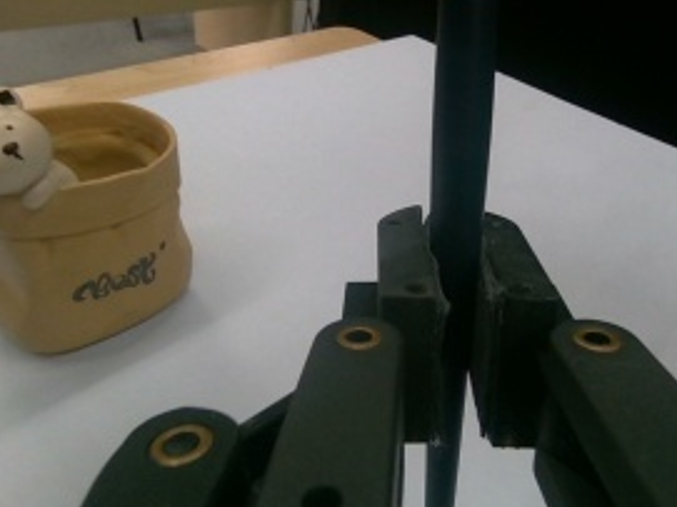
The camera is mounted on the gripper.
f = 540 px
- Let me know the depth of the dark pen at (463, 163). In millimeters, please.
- 85 millimeters.
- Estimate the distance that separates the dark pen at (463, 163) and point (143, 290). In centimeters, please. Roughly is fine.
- 18 centimeters.
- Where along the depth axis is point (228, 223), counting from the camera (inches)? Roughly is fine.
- 12 inches.
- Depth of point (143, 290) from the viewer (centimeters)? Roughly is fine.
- 23 centimeters.
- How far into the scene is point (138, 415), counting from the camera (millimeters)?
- 214 millimeters.
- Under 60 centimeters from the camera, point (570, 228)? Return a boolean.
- True
